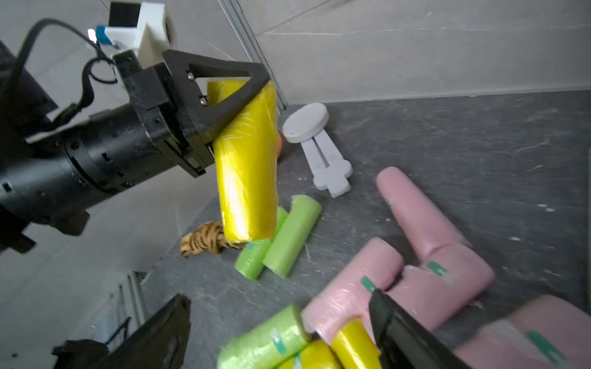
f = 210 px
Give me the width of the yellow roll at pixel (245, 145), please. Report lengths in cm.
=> 4.6
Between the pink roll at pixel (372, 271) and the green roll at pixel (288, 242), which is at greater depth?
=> green roll
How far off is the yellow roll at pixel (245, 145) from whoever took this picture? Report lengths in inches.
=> 6.0
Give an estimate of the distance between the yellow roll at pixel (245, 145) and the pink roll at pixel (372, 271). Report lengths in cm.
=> 21.2
